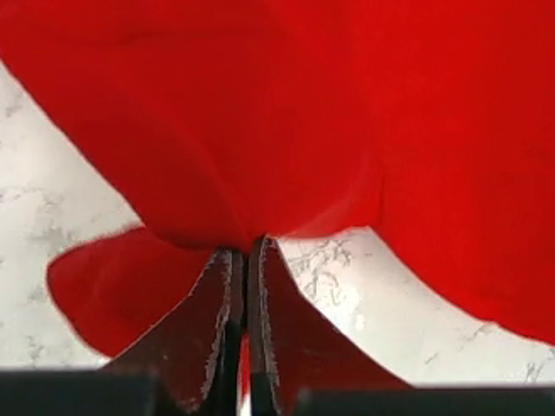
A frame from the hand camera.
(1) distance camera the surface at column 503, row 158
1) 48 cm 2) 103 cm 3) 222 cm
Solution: 1
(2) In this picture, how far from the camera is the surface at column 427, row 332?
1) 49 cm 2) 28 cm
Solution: 1
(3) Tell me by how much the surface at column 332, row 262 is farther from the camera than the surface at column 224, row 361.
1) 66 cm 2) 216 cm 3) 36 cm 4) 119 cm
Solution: 3
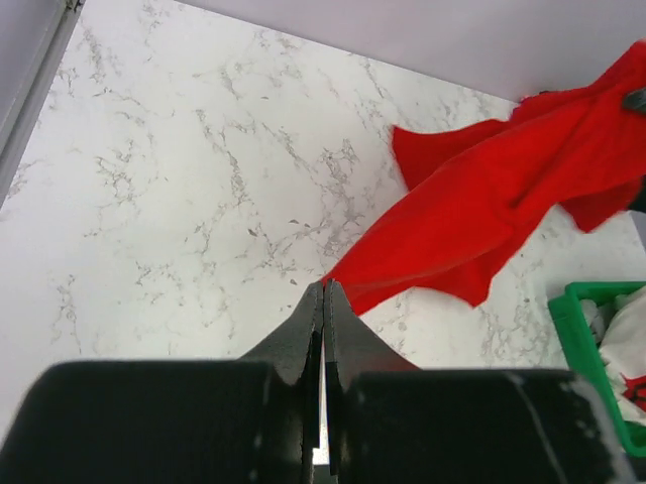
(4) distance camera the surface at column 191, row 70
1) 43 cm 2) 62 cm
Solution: 2
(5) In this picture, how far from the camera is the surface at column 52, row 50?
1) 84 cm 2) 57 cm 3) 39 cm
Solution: 2
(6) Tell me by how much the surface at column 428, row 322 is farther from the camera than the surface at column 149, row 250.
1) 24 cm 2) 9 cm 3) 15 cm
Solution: 2
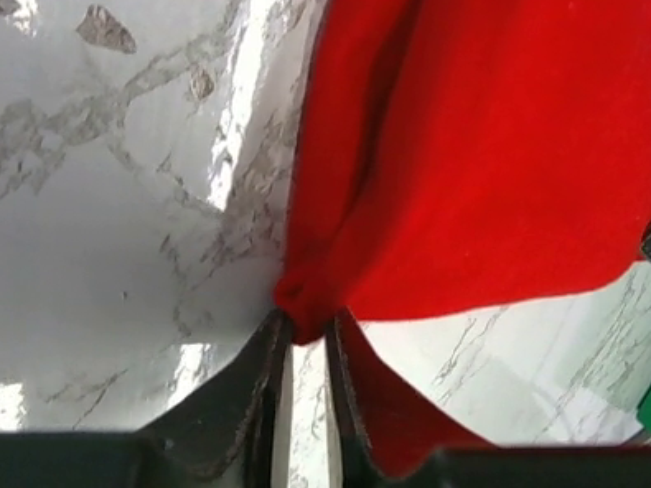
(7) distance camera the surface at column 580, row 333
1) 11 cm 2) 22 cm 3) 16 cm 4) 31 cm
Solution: 4
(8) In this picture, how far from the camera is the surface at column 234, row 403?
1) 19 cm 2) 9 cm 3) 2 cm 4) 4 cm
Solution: 2
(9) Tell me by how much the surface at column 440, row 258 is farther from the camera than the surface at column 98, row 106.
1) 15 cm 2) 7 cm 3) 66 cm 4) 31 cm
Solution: 2
